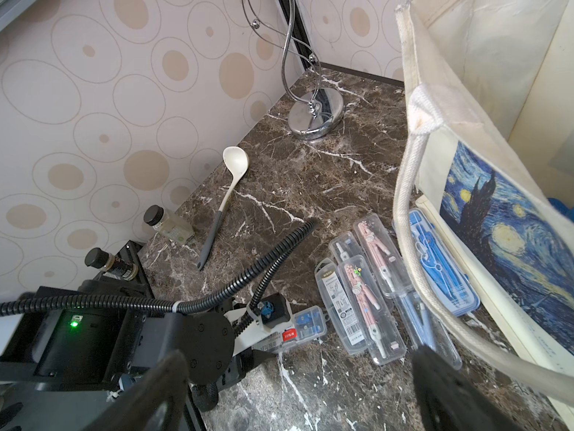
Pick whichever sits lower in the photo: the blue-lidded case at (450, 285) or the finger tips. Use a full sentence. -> In the photo, the finger tips appear lower than the blue-lidded case at (450, 285).
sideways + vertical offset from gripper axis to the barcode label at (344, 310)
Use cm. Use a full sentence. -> The sideways and vertical offset from the gripper's axis to the barcode label at (344, 310) is 6.8 cm right and 19.2 cm down.
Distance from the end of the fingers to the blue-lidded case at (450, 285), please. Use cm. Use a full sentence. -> The gap from the gripper tips to the blue-lidded case at (450, 285) is around 32.0 cm.
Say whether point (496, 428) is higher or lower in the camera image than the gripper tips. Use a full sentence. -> In the camera image, point (496, 428) appears lower than the gripper tips.
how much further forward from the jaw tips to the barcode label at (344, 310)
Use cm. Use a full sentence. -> Ignoring sideways offset, the barcode label at (344, 310) is ahead of the fingertips along the gripper's pointing direction by 21.5 cm.
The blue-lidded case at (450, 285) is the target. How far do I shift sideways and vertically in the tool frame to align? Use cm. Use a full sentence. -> To center the blue-lidded case at (450, 285) on the tool axis, the gripper moves 20.6 cm right and 13.7 cm down.
